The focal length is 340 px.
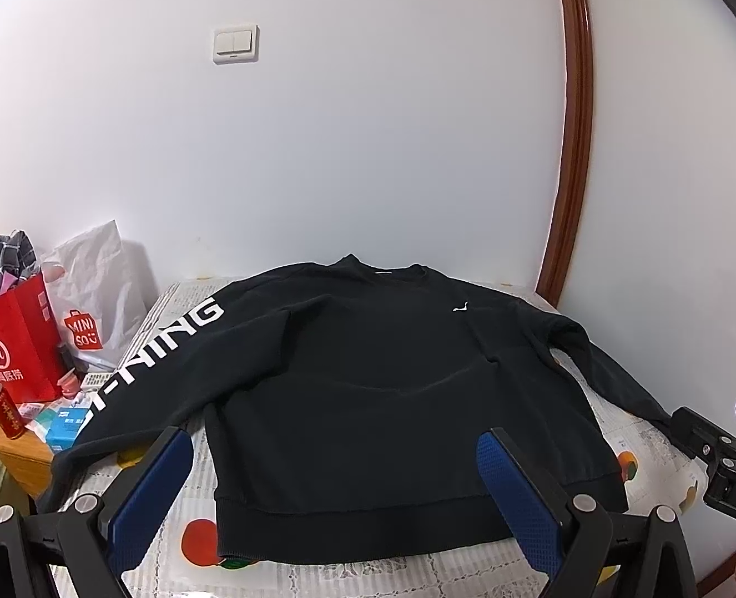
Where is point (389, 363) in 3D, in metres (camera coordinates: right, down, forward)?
(0.032, 0.091, 0.482)

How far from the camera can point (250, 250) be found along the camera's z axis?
27.42 inches

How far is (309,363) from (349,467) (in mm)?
183

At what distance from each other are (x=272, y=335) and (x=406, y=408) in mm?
212

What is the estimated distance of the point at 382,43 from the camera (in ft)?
1.831

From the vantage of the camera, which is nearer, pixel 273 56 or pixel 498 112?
pixel 273 56

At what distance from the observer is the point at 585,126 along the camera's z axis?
2.093ft

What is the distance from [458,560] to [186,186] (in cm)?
75.6

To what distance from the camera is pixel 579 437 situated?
1.179 feet

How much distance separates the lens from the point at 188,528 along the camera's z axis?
224mm

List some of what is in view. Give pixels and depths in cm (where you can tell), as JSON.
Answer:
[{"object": "white plastic bag", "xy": [96, 297], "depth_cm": 53.0}, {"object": "red paper bag", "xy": [16, 347]}, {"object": "black sweatshirt", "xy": [368, 391], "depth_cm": 42.0}, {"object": "fruit-print cloth", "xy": [318, 597], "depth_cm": 18.9}, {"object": "red can", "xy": [5, 411]}]

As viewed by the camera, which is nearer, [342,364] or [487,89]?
[342,364]

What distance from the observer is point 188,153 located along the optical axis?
0.581m

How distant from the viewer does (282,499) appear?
10.54 inches

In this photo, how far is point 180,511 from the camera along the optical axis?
0.779 ft

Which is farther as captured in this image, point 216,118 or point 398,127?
point 398,127

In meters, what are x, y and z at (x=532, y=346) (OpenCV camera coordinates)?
(0.284, 0.075, 0.533)

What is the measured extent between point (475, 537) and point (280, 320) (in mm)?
391
